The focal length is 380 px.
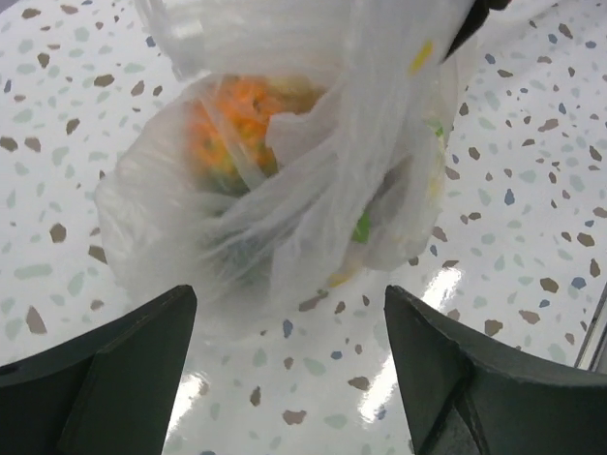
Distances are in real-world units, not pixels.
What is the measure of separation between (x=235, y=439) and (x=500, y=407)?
29.4 centimetres

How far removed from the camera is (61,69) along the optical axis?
0.409m

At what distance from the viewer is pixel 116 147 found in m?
0.383

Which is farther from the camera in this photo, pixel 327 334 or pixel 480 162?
pixel 480 162

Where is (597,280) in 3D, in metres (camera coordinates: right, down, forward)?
(0.299, 0.054, 0.373)

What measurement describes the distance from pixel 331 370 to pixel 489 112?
33.8cm

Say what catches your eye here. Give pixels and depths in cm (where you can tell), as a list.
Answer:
- bag (284, 189)
- orange fruit (235, 126): 28.4 cm

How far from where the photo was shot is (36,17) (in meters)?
0.429

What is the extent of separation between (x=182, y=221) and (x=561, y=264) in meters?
0.367

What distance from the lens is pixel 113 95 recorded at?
403 mm

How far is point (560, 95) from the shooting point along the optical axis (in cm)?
45.0

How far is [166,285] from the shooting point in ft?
0.877

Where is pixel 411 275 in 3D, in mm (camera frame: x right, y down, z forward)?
(105, 46, 361)

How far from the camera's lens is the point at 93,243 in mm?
349

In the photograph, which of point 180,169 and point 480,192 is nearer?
point 180,169

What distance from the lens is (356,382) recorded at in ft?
1.069

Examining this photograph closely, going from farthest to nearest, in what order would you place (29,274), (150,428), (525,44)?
(525,44) > (29,274) > (150,428)

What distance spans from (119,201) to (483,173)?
0.356m
